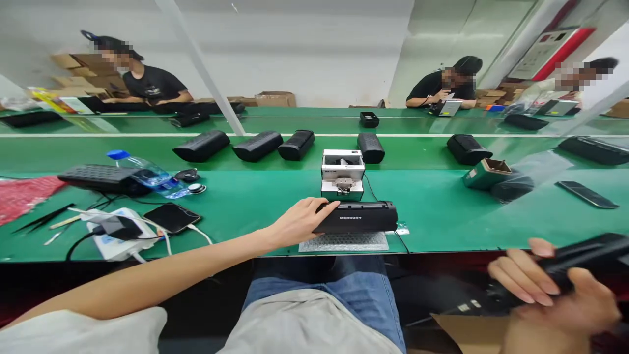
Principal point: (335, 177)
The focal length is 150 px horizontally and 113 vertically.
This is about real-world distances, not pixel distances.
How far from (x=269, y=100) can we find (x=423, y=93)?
240.7 centimetres

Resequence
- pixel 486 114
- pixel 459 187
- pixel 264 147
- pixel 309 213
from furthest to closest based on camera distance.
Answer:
pixel 486 114
pixel 264 147
pixel 459 187
pixel 309 213

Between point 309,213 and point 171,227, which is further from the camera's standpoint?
point 171,227

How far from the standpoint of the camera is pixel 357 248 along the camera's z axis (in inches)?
15.32

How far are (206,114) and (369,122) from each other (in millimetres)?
1253

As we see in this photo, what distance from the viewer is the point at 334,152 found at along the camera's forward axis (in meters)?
0.508

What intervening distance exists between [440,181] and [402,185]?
0.581 ft

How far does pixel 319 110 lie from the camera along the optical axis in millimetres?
1325

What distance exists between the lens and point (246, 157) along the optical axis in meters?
0.657

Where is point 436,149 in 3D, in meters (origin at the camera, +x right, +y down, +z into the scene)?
(0.568, -0.207, 0.868)

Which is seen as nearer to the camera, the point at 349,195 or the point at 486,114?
the point at 349,195

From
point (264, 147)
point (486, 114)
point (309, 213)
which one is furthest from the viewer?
point (486, 114)

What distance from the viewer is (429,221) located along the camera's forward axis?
0.476 m

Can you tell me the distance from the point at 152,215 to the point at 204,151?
14.73 inches

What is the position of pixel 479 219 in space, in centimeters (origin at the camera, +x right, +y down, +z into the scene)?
(45.8, 18.1, 49.1)

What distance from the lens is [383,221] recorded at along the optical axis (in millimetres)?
366

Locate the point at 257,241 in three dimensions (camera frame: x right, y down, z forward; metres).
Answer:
(-0.149, 0.165, 0.294)

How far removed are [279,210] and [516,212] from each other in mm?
768

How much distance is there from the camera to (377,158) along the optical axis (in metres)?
0.666

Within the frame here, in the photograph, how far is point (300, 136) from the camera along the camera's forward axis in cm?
70.8

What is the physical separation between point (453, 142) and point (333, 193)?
0.756 m

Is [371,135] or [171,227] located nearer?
[171,227]

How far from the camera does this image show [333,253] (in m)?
0.386
